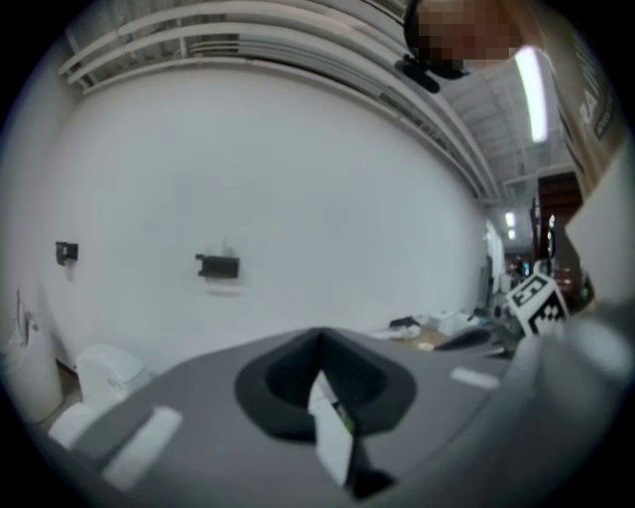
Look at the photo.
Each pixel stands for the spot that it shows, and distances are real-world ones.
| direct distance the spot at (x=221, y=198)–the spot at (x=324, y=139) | 28.6 in. |
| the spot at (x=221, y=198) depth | 24.4 in. |
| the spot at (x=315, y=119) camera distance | 31.6 in. |
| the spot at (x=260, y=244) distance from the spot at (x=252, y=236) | 2.1 in. |
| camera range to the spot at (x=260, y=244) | 27.1 in. |
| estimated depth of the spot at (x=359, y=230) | 35.5 in. |
